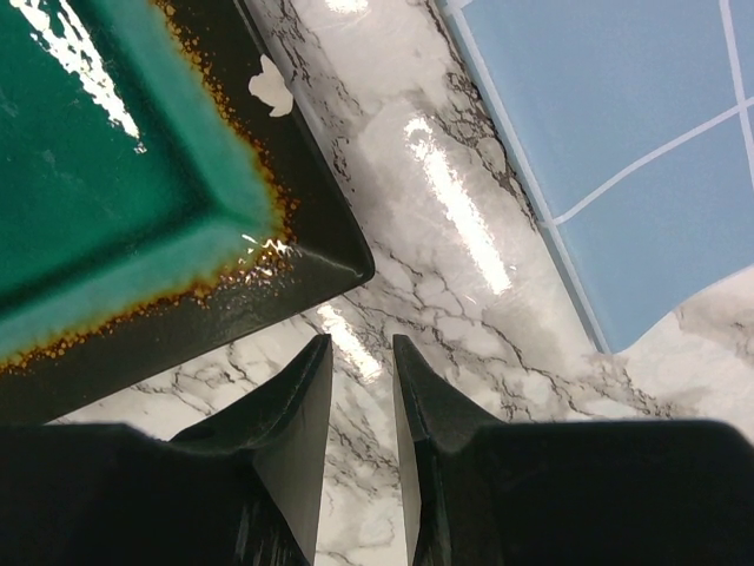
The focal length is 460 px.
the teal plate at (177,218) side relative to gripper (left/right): left
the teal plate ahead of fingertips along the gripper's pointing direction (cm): 4
